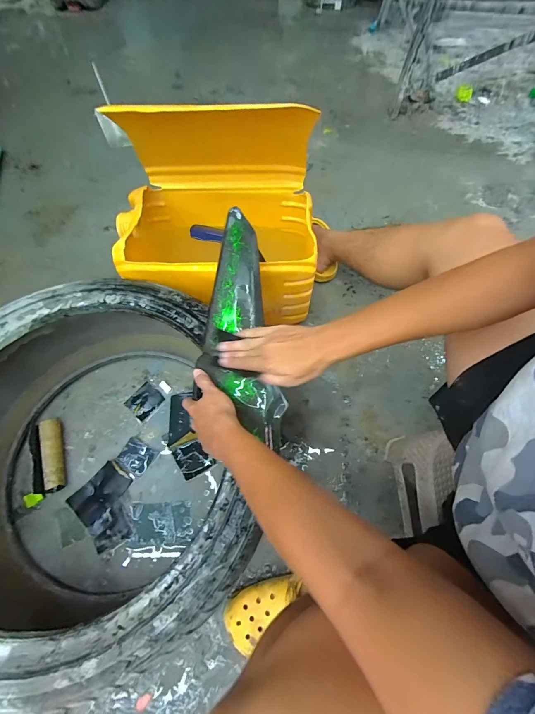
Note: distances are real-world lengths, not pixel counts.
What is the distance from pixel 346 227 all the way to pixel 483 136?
69.9cm

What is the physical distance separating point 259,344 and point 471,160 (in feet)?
3.783

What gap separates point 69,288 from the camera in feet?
1.826

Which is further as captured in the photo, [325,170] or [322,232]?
[325,170]

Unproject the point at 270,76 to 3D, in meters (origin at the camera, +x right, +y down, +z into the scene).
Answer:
(0.013, -1.194, 1.329)

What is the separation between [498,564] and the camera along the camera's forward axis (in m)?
0.242

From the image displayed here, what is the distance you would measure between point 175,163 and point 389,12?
5.175ft

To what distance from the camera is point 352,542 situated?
22.7cm

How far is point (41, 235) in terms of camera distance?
36.30 inches

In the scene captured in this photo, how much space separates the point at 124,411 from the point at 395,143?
1.256 meters

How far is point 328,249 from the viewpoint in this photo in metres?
0.799

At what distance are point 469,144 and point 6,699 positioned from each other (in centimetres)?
169.3

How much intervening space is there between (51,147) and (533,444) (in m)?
1.519

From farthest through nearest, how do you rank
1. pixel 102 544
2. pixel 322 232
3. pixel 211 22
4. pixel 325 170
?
pixel 211 22 > pixel 325 170 > pixel 322 232 > pixel 102 544

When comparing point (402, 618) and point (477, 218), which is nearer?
point (402, 618)

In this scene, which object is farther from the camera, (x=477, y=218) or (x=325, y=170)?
(x=325, y=170)

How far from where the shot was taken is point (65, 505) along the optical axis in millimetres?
622

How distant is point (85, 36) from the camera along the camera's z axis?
5.001 ft

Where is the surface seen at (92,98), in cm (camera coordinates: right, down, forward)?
(-65.9, -97.3, 117.5)

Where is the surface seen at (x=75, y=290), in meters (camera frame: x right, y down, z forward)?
(-0.342, -0.119, 0.556)

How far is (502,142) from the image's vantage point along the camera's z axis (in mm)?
1100

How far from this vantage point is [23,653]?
1.151 feet

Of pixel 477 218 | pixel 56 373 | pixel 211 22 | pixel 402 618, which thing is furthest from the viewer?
pixel 211 22
